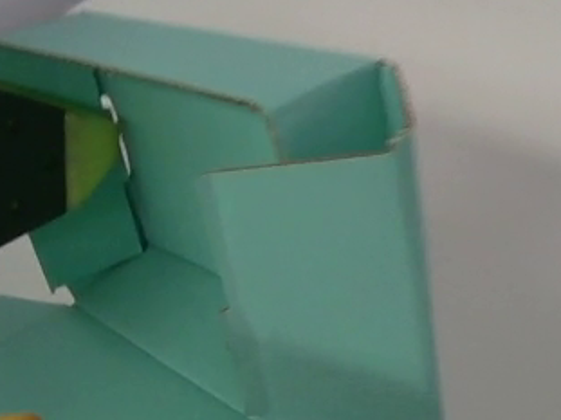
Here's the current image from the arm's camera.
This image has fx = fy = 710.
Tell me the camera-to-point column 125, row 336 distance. Around 0.245 m
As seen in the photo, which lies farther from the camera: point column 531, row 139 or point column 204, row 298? Point column 531, row 139
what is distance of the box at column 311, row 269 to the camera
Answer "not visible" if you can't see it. Around 0.141 m
